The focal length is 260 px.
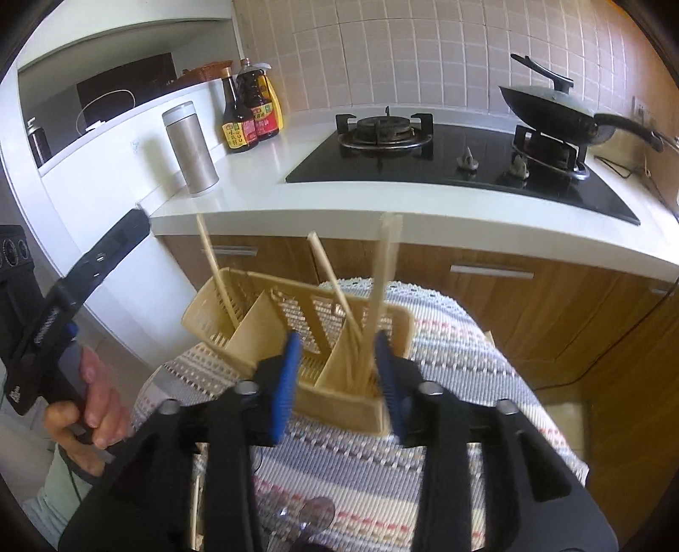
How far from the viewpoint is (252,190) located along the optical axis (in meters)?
0.44

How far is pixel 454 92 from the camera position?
23.67 inches

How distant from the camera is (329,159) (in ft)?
1.57

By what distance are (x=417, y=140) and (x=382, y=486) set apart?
596mm

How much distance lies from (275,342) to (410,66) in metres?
0.83

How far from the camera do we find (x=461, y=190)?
0.34m

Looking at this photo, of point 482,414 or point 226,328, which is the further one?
point 226,328

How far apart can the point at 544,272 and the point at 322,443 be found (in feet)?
1.31

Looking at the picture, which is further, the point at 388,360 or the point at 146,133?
the point at 146,133

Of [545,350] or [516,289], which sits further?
[545,350]

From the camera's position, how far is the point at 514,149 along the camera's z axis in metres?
0.46

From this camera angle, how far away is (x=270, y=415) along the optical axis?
68mm

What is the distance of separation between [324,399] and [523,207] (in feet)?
1.18

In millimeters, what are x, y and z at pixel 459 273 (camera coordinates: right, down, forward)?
(188, -5, 378)

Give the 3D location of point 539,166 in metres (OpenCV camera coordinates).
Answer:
(0.418, -0.229, 0.389)

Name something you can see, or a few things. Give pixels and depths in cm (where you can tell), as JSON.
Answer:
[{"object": "wooden cabinets", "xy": [531, 306], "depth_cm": 38.4}, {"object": "striped mat", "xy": [389, 474], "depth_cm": 20.3}, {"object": "black stove", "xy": [458, 166], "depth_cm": 39.2}, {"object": "white counter", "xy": [255, 191], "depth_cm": 43.0}, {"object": "black pan", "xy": [552, 115]}, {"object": "silver flask", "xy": [191, 149], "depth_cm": 41.2}]

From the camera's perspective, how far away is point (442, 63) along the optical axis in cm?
54.2

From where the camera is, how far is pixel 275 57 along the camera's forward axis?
638 millimetres
